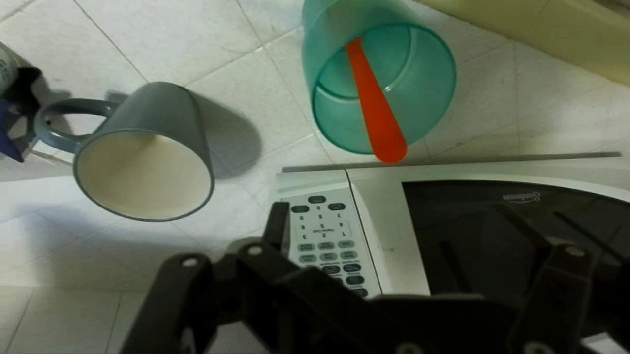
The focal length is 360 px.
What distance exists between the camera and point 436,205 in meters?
0.400

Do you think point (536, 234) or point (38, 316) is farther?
point (38, 316)

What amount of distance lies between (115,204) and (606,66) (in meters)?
0.506

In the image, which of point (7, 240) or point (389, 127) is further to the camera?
point (7, 240)

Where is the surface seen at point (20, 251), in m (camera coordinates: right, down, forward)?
(-0.379, 0.094, 0.462)

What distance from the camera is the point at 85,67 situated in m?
0.314

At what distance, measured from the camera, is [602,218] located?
0.395 metres

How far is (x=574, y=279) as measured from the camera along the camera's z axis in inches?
3.72

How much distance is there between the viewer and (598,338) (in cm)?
29.2

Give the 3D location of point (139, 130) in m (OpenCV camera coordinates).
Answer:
(-0.121, -0.033, 0.246)

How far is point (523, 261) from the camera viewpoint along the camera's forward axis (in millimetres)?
132

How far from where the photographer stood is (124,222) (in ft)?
1.483

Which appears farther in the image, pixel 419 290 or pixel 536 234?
pixel 419 290

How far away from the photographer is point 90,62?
311 millimetres

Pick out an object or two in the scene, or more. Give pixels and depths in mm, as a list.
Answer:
- teal tumbler (430, 88): 229 mm
- orange spoon (377, 105): 215 mm

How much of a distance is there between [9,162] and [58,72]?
11.1cm

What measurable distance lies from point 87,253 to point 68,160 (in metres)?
0.169

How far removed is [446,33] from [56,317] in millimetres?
604
